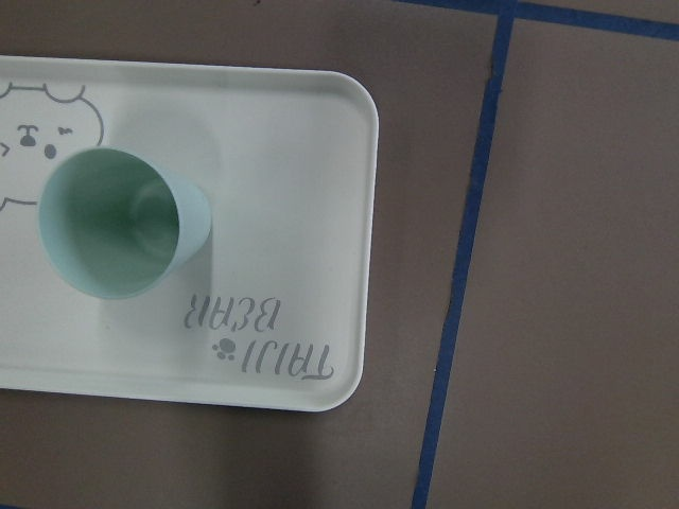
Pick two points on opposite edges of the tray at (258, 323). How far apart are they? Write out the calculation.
Actual size ≈ 22.6 cm
Opposite edges: (174, 400), (190, 65)
Size in the image = √((190 − 174)² + (400 − 65)²) = 335 px
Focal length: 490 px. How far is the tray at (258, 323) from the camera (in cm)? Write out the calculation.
Depth = focal length × actual size / size in the image = 490 × 22.6 / 335 = 33.1 cm
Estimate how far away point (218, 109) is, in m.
0.321
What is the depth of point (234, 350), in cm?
34.0
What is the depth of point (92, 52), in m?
0.322
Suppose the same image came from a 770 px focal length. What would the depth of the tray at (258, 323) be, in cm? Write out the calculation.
Depth = focal length × actual size / size in the image = 770 × 22.6 / 335 = 51.9 cm
